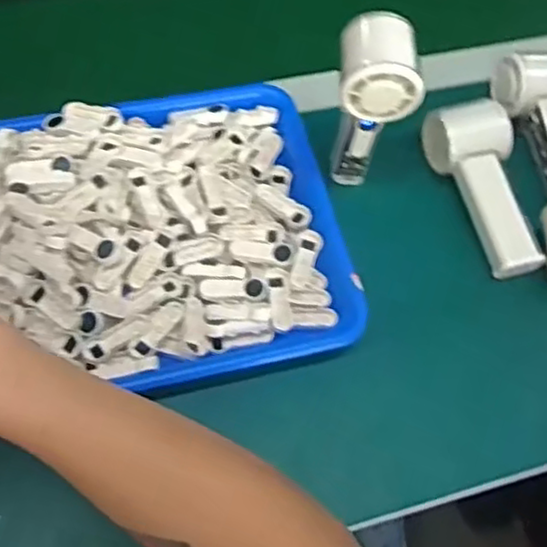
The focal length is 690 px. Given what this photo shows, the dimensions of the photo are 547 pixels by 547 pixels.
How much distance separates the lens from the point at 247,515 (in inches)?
15.01

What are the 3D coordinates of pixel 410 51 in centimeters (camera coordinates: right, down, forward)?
(9.9, -16.0, 48.9)

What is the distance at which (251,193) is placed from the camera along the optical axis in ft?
1.84

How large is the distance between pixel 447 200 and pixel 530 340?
0.451 ft

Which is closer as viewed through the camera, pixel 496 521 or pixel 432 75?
pixel 432 75

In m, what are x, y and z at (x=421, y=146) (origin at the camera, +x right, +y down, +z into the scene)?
(0.133, -0.114, 0.614)

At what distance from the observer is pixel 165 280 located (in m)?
0.53

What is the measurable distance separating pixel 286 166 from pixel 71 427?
0.31m

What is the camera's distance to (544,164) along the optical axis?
0.61 metres

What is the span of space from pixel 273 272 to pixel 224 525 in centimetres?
21.1

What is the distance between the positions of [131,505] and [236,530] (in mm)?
58

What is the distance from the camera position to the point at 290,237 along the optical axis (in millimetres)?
550

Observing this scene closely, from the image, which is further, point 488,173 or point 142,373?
point 488,173

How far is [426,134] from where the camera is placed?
60.1 centimetres

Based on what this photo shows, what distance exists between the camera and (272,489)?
387 mm

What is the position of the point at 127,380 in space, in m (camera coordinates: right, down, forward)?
(-0.101, 0.073, 0.477)

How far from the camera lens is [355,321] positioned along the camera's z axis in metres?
0.52

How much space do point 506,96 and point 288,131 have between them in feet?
0.67

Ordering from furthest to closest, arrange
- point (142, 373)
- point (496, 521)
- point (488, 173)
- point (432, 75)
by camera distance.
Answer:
point (496, 521) → point (432, 75) → point (488, 173) → point (142, 373)

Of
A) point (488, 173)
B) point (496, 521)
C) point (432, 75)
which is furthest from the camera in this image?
point (496, 521)

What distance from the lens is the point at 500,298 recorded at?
58.5 cm

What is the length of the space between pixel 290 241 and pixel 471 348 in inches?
7.06
